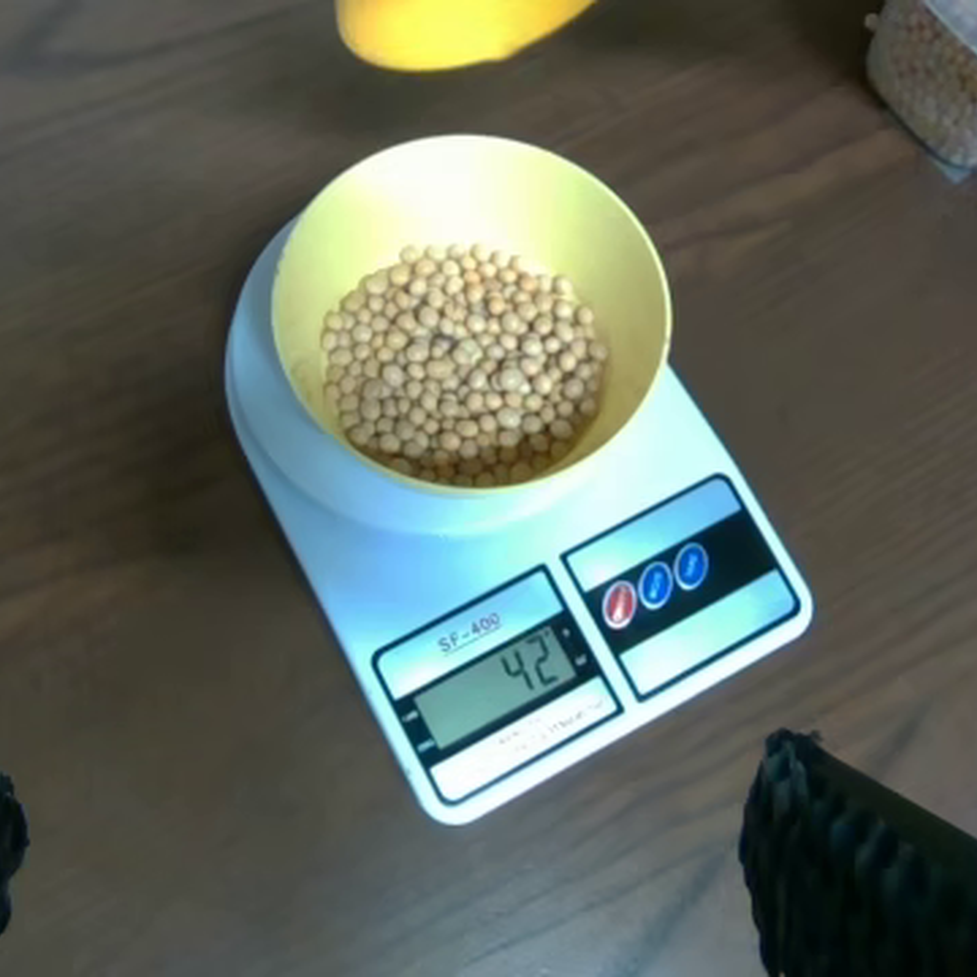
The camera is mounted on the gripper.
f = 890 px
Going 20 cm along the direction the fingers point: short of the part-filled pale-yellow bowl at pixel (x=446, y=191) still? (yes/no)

yes

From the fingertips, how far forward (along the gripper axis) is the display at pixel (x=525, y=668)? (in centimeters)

roughly 16.7 cm

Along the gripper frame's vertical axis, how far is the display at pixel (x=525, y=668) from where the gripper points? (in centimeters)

down: 11.0 cm

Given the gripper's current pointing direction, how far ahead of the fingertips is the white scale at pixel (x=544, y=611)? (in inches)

roughly 7.0 in

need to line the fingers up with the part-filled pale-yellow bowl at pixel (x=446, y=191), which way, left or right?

right

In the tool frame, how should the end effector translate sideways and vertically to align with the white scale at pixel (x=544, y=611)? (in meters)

right: 0.054 m and down: 0.095 m

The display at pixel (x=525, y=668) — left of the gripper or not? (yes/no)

no

